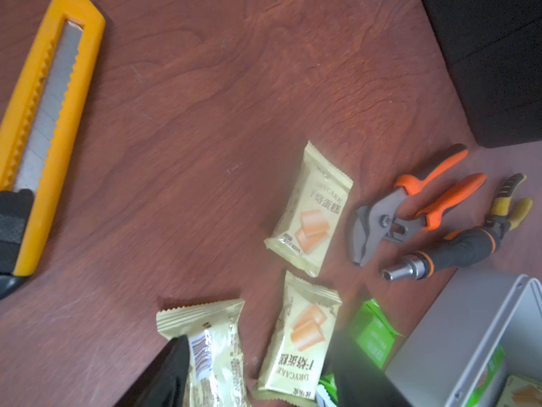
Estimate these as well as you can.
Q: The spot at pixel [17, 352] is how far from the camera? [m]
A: 0.11 m
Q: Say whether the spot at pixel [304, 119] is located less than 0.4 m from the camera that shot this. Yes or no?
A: yes
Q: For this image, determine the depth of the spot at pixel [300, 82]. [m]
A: 0.19 m
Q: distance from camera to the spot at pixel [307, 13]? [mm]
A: 200 mm
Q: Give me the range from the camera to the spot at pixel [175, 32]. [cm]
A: 15 cm
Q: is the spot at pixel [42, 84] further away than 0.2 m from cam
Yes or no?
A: no
